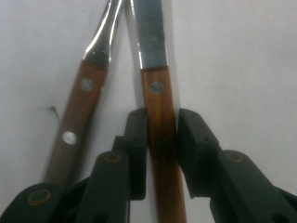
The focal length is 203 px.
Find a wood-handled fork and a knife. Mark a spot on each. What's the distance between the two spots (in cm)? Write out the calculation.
Wood-handled fork: pixel (74, 122), depth ~ 10.5 cm
Knife: pixel (159, 115), depth ~ 8.7 cm
Offset in the image plane ~ 4.3 cm
Depth offset = 10.5 - 8.7 = 1.8 cm
Total distance = sqrt(offset in the image plane**2 + depth offset**2) = sqrt(4.3**2 + 1.8**2) = 4.7 cm
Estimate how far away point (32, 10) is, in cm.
9.7
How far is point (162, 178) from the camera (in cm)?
8.8
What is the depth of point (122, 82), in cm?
10.7
